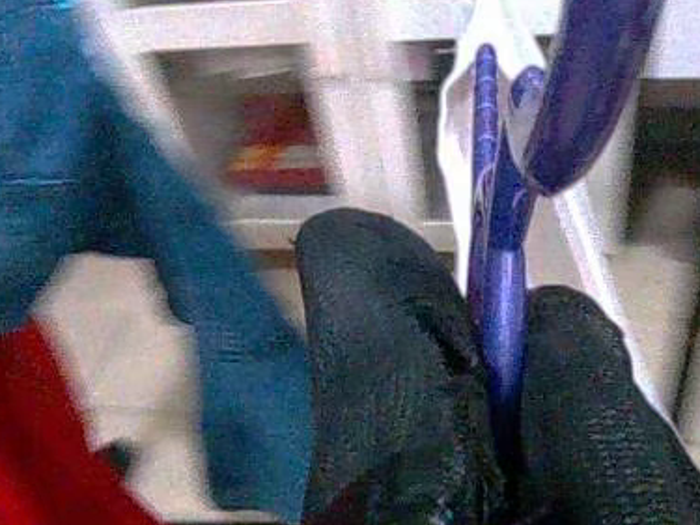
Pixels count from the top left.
The real-world distance between the point at (x=374, y=83) and the point at (x=574, y=32) is approximately 0.989 meters.
The camera sees the point at (x=374, y=83) at a depth of 1.014 meters.
By my estimate, the point at (x=320, y=449) is 0.065 meters from the camera.
